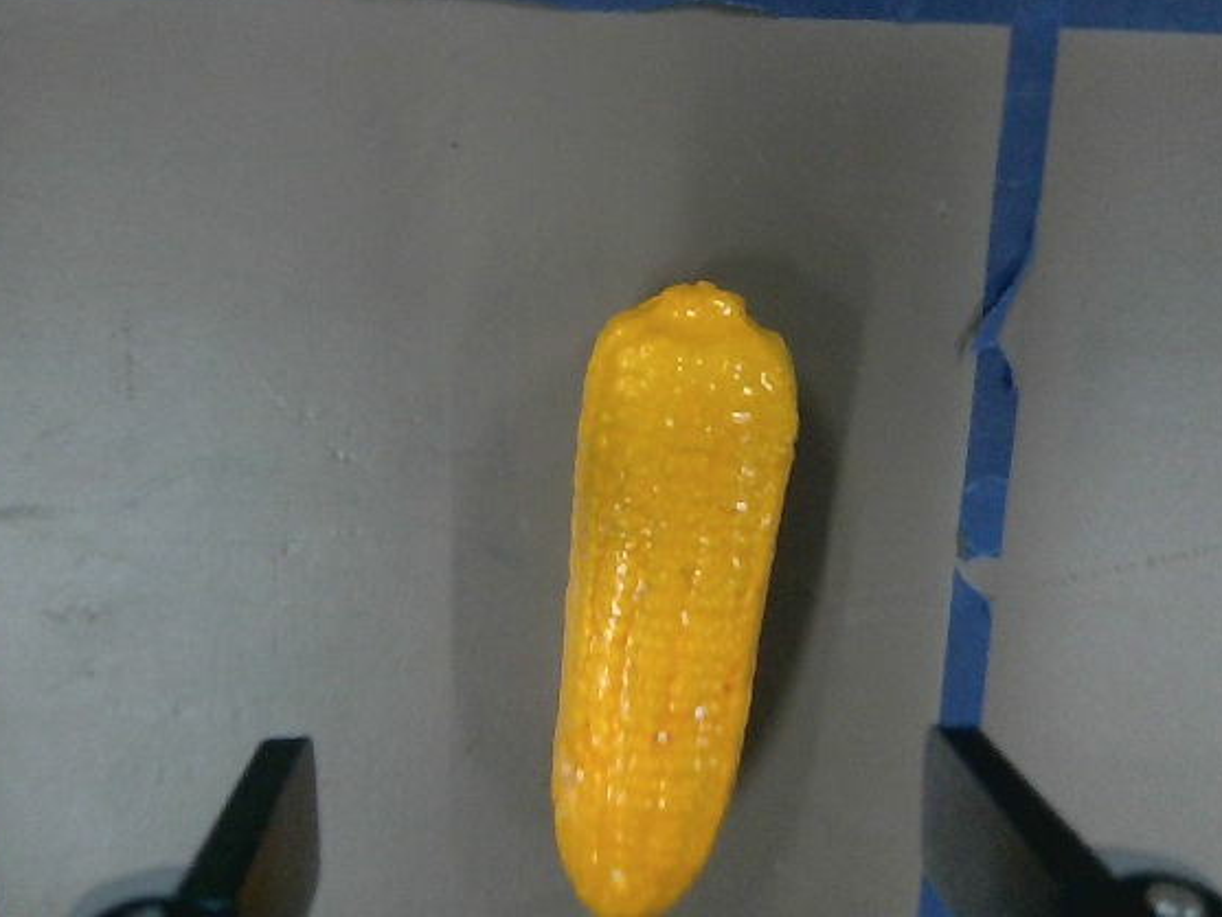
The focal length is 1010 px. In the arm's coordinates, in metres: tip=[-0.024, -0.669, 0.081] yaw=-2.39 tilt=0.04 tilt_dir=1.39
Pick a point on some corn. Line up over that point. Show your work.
Corn: pixel (687, 435)
Spot straight below the gripper: (607, 674)
Offset right in the image ≈ 0.015 m
Offset up in the image ≈ 0.047 m
Image right, in the arm's axes = (cos(yaw), sin(yaw)) = (cos(-2.39), sin(-2.39)) = (-0.731, -0.683)
Image up, in the arm's axes = (-sin(yaw), cos(yaw)) = (0.683, -0.731)
Move = offset right × image right + offset up × image up = 0.015 × (-0.731, -0.683) + 0.047 × (0.683, -0.731) = (0.021, -0.045) m
New position = tip + move = (-0.024, -0.669) + (0.021, -0.045) = (-0.003, -0.714) m
Distance to move = √(0.021² + (-0.045)²) = 0.050 m
Lined up before moving (within 0.02 m)? 0.050 ≥ 0.02, so no
